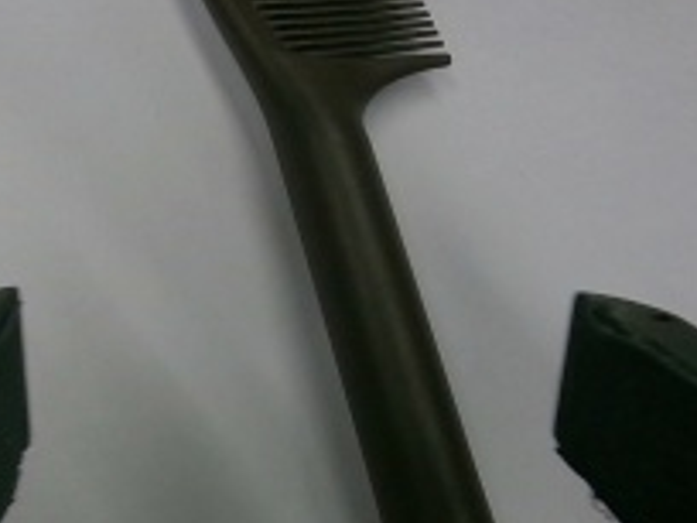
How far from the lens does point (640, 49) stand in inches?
7.67

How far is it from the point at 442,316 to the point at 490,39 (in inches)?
2.69

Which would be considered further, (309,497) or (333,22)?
(333,22)

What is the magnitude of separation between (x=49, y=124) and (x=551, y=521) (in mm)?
128

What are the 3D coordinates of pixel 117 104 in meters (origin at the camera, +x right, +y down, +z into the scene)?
(-0.048, -0.033, 0.149)

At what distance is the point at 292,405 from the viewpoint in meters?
0.144

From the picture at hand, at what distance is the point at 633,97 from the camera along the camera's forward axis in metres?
0.190

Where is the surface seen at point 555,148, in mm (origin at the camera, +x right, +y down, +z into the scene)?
(46, -25, 179)

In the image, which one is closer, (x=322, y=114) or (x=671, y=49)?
(x=322, y=114)

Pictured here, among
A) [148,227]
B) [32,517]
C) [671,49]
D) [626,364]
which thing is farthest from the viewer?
[671,49]

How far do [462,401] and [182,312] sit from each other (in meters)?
0.059

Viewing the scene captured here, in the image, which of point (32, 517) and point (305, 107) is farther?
point (305, 107)

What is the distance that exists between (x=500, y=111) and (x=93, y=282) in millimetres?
99

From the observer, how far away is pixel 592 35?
0.192 meters

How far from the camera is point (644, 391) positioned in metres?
0.087

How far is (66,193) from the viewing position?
0.141m

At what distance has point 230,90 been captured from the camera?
15.8cm

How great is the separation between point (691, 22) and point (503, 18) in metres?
0.052

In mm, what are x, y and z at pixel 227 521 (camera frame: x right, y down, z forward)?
(-22, 48, 134)

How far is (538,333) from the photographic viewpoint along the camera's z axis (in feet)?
0.541

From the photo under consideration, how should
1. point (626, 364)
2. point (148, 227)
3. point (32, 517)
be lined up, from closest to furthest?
point (626, 364) < point (32, 517) < point (148, 227)

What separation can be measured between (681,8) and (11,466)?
0.630 ft

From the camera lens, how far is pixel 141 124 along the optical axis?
5.88 inches
